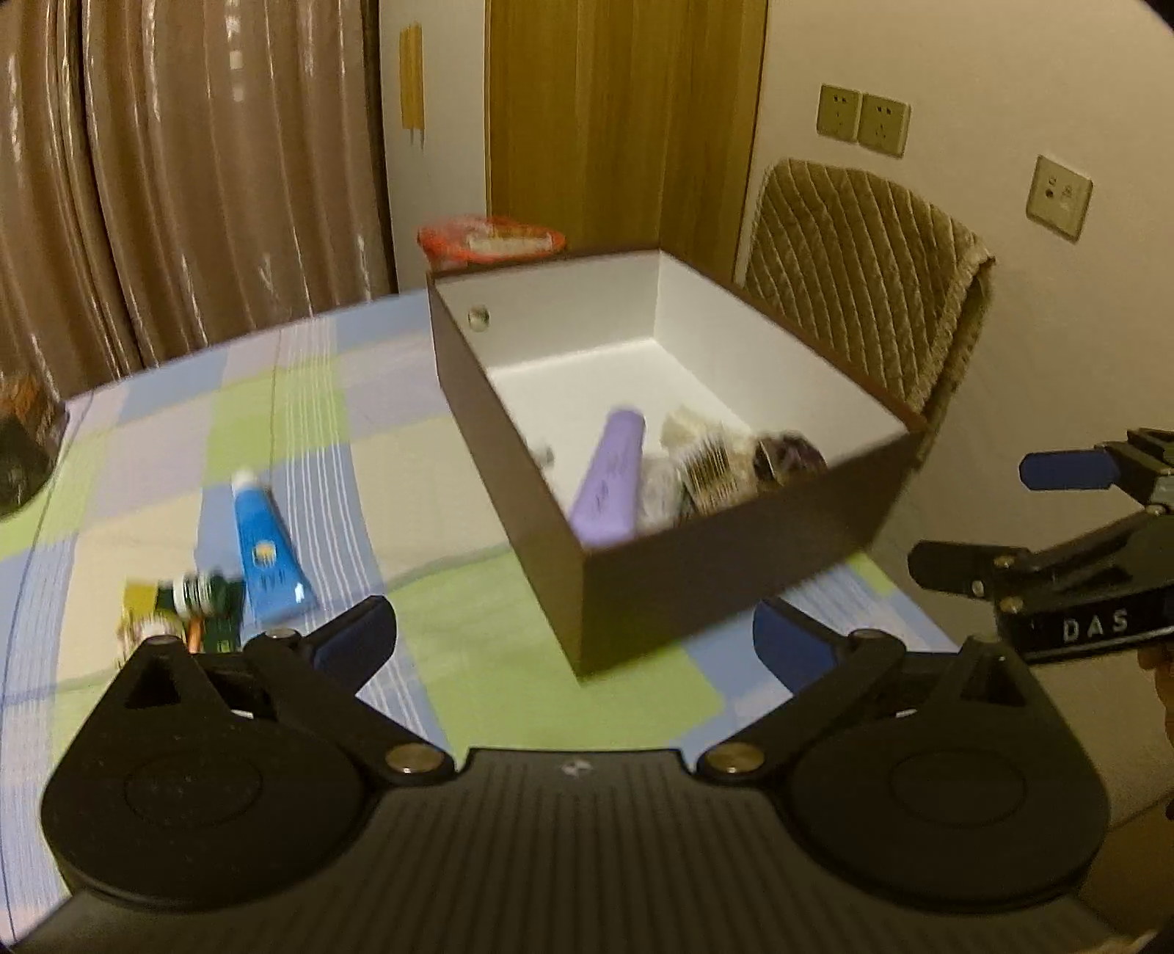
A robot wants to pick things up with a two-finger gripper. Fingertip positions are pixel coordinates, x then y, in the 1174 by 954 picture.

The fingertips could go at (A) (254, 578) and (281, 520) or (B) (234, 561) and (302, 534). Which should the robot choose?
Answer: B

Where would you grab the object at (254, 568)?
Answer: [[232, 556], [302, 530]]

